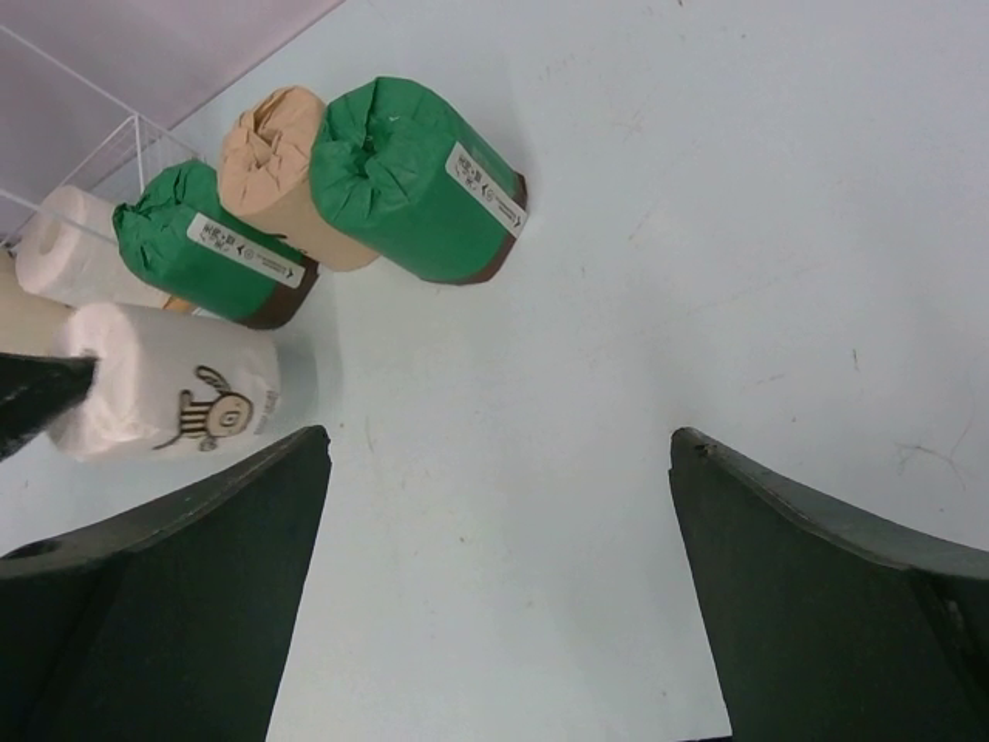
Q: Going left to right through the image, is the green roll at 407,178 the first of the green roll at 407,178 and the cream-white paper-wrapped roll at 187,385 you would count?
A: no
Q: Always grabbing the leftmost remaining item in view, which of the green roll at 407,178 or the cream-white paper-wrapped roll at 187,385 gets picked second?
A: the green roll
